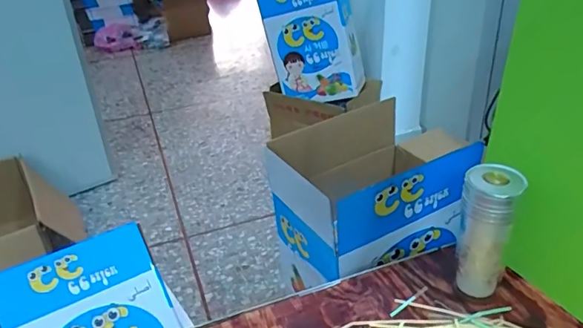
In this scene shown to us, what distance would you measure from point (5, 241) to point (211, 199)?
0.77 meters

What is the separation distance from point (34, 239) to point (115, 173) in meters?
0.82

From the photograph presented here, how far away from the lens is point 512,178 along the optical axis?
22.48 inches

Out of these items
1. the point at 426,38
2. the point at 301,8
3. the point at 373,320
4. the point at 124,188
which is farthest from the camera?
the point at 124,188

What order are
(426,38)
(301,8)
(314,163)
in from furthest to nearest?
1. (426,38)
2. (301,8)
3. (314,163)

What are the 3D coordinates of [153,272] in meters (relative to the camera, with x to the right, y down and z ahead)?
(-0.298, 0.234, 1.027)

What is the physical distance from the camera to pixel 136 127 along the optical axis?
2599mm

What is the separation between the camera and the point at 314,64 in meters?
1.71

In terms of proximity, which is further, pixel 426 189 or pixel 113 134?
pixel 113 134

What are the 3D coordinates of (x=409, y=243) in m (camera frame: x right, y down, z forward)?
(0.203, 0.137, 0.821)

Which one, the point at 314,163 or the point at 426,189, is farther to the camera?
the point at 314,163

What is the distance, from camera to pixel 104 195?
83.64 inches

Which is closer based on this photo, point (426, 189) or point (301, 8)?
point (426, 189)

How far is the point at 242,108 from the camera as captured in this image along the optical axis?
8.226 feet

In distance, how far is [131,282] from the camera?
3.326ft

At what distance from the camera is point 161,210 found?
6.328ft

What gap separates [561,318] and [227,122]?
1.97 metres

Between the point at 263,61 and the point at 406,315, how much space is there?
243.7cm

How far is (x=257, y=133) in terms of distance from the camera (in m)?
2.31

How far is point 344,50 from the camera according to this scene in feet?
5.48

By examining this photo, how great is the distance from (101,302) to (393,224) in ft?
2.06

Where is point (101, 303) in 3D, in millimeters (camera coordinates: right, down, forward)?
(-395, 288, 990)

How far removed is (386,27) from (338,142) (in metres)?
1.12
